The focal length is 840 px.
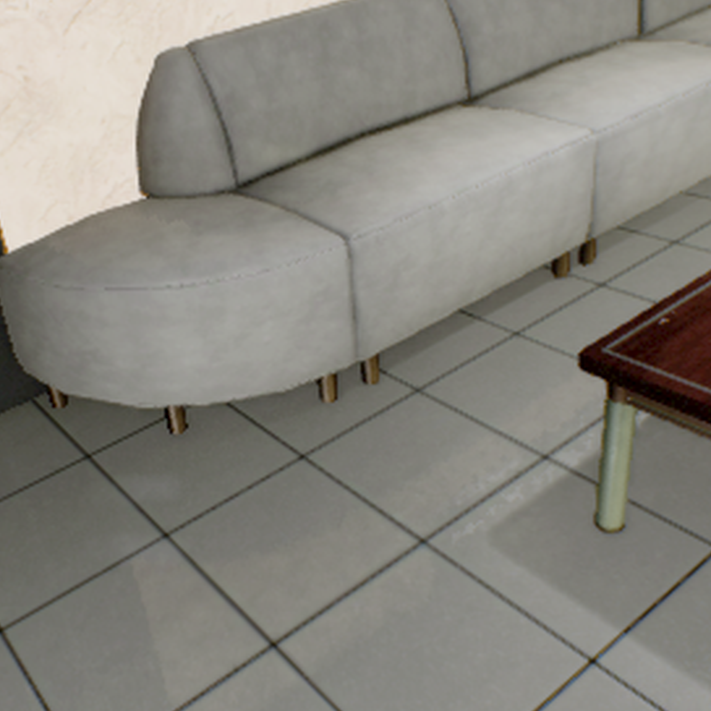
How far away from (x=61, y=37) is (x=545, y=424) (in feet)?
6.48

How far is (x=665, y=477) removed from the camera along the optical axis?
2470 mm

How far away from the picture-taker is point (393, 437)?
267 centimetres

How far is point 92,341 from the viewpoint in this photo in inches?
98.3

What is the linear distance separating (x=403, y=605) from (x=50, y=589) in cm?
93

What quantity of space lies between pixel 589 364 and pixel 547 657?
0.66m

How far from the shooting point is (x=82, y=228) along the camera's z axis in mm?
2690

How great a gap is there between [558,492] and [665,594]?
1.31 ft

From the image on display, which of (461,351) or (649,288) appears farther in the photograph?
(649,288)

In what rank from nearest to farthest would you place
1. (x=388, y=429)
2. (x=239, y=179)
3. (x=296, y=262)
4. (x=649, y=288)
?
(x=296, y=262)
(x=388, y=429)
(x=239, y=179)
(x=649, y=288)

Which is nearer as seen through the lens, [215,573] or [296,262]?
[215,573]

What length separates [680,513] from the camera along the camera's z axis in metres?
2.35

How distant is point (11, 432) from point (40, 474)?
30 cm

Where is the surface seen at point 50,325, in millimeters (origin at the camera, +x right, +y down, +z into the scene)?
(-971, -96, 2533)

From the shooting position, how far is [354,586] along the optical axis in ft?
7.07

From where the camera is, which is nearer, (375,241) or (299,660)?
(299,660)

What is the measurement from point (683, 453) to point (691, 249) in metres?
1.38

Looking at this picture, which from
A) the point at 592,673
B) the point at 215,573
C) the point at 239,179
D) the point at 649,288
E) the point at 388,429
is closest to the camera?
the point at 592,673

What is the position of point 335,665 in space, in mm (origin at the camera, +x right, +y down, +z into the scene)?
(-58, 706, 1958)

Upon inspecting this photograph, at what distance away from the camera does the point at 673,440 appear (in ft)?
8.54

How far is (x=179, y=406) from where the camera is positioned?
8.83 ft

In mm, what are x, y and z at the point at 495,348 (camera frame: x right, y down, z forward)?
(471, -28, 3081)

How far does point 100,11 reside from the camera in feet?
8.70
